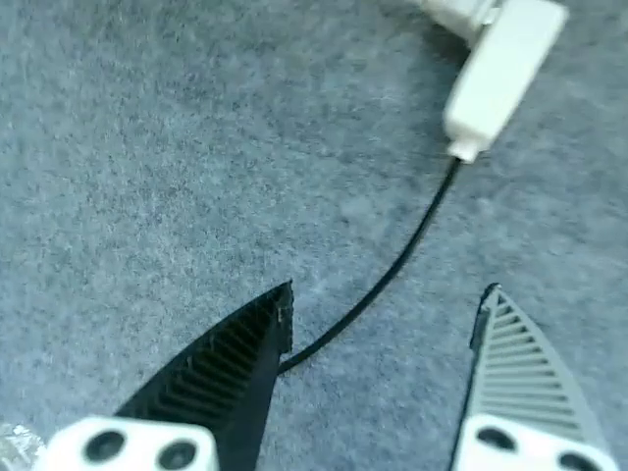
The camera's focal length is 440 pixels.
please estimate depth for the surface at (x=517, y=267)
Answer in a sentence.
Measured from the camera, the surface at (x=517, y=267) is 18.6 centimetres away.

please estimate depth for the surface at (x=394, y=228)
Answer in a sentence.
Measured from the camera, the surface at (x=394, y=228) is 20.2 centimetres away.

please estimate depth for the surface at (x=29, y=336)
Answer in a sentence.
Measured from the camera, the surface at (x=29, y=336) is 26.6 centimetres away.

please estimate depth for the surface at (x=478, y=129)
Answer in a sentence.
Measured from the camera, the surface at (x=478, y=129) is 16.2 centimetres away.

